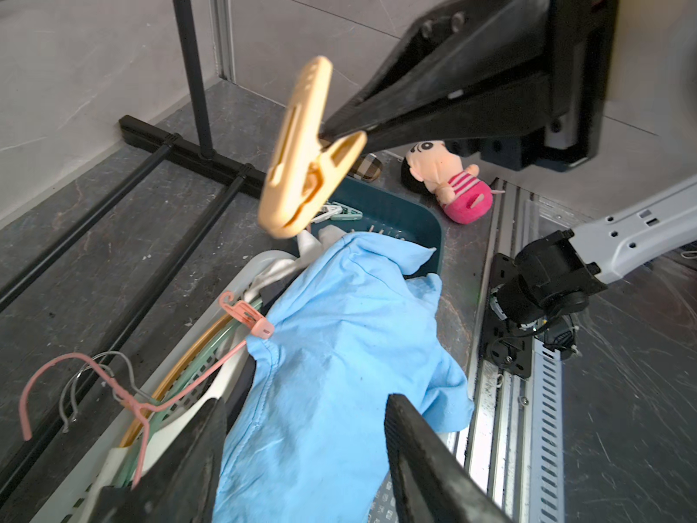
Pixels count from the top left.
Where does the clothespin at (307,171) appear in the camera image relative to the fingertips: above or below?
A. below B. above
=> B
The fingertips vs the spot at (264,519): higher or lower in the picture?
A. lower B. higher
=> B
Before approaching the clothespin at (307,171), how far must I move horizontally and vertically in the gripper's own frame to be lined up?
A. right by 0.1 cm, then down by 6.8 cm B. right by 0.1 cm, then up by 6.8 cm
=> B
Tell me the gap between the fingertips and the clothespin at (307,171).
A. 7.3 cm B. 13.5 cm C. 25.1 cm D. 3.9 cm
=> A
